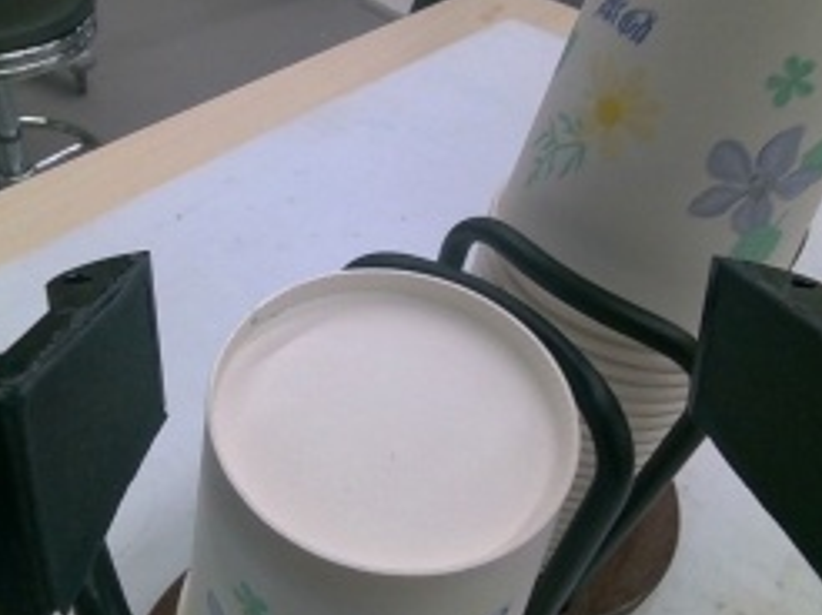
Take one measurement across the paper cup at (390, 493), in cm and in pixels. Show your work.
Actual size: about 5.0 cm
Edge pixels: (203, 468), (554, 515)
Size in pixels = sqrt((554 - 203)^2 + (515 - 468)^2) = 354 px
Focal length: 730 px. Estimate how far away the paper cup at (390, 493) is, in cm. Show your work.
Distance from the camera = focal length * actual size / size in pixels = 730 * 5.0 / 354 = 10.3 cm
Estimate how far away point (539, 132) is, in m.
0.160
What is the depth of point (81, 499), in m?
0.079
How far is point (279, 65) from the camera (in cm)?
180.2
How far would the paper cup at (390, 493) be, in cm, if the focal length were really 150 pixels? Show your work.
Distance from the camera = focal length * actual size / size in pixels = 150 * 5.0 / 354 = 2.1 cm
